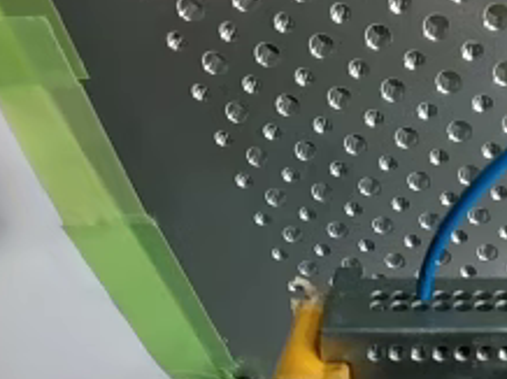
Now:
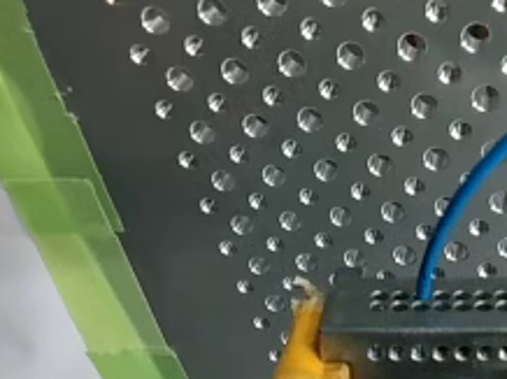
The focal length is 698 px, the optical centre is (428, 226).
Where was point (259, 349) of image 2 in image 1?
[243, 213]
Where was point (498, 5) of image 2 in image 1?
out of view
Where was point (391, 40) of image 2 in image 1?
out of view
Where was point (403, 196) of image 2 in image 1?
[388, 17]
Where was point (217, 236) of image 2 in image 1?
[189, 79]
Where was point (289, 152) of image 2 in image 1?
out of view
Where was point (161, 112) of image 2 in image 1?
out of view
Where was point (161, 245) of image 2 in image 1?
[130, 93]
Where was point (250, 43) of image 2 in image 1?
out of view
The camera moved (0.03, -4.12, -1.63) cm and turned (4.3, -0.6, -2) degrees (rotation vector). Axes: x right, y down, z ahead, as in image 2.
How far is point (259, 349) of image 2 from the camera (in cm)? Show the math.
In image 1: (243, 213)
Lens distortion: small
Corrected for the turn = (243, 213) rotated by (-4.3, 0.6, 2) degrees = (250, 259)
Disparity in y = 259 - 349 = -90 px
Pixels from centre = 259 - 226 = 33 px
Depth = (focal length × move down - pixels from centre × move ahead) / disparity = (698 × (-4.12) - 33 × (-1.63)) / (-90) = (-2875.76 - (-53.79)) / (-90) = -2821.97 / (-90) = 31.4 cm
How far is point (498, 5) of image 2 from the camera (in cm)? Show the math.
In image 1: out of view, so can't triangulate
Estimated depth ≈ 20.9 cm
